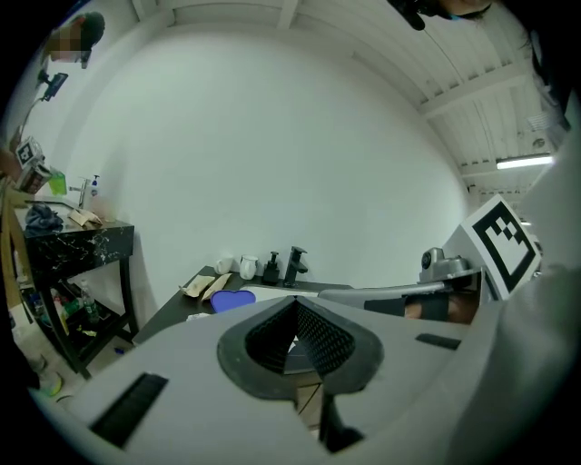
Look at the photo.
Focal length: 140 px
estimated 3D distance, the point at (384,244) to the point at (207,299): 94 centimeters.
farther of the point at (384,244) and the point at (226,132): The point at (384,244).
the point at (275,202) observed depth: 61 centimeters.
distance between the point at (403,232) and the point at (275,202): 88 centimeters.
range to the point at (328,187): 66 centimeters.
